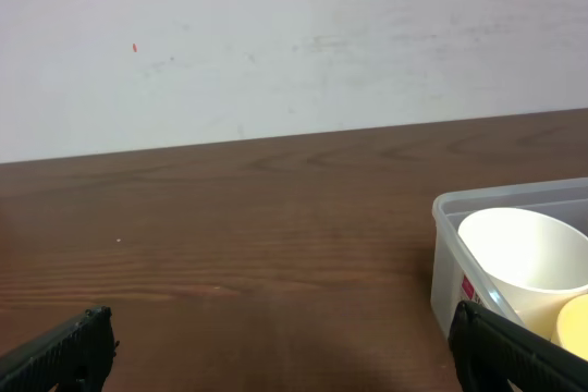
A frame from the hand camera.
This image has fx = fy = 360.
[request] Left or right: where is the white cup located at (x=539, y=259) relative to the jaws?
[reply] Right
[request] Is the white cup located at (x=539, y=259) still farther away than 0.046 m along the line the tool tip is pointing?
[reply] Yes
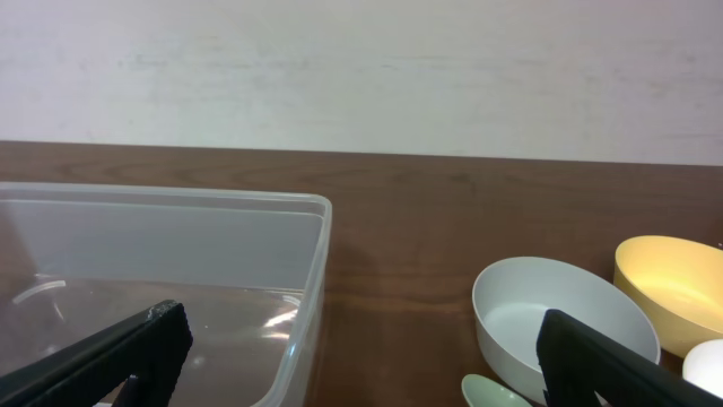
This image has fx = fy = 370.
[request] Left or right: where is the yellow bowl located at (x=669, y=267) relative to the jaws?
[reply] Right
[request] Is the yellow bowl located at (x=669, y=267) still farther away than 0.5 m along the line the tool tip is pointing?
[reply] No
